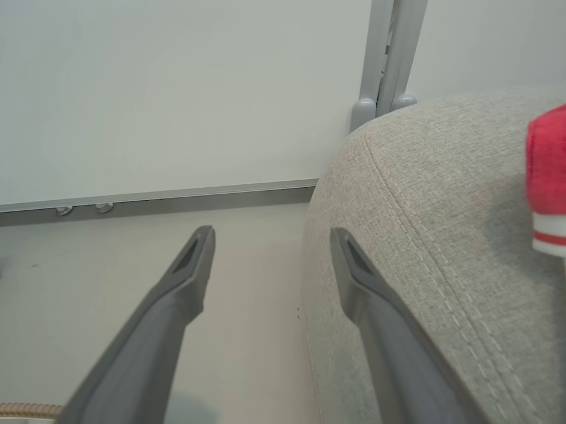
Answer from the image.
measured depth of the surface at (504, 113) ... 190 mm.
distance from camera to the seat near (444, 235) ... 142 mm.
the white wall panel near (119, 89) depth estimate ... 434 mm.
